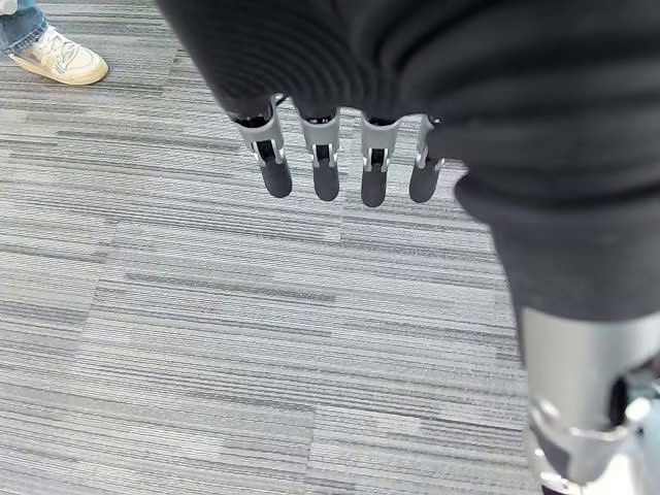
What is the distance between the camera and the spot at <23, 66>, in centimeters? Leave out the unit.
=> 71.1
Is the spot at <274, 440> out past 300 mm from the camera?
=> Yes
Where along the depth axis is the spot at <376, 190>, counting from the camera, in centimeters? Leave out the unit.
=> 18.0
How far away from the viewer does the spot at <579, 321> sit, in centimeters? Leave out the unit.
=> 8.5
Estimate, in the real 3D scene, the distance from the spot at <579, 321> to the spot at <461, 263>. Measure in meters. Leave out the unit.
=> 0.524
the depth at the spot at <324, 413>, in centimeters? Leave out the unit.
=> 52.5
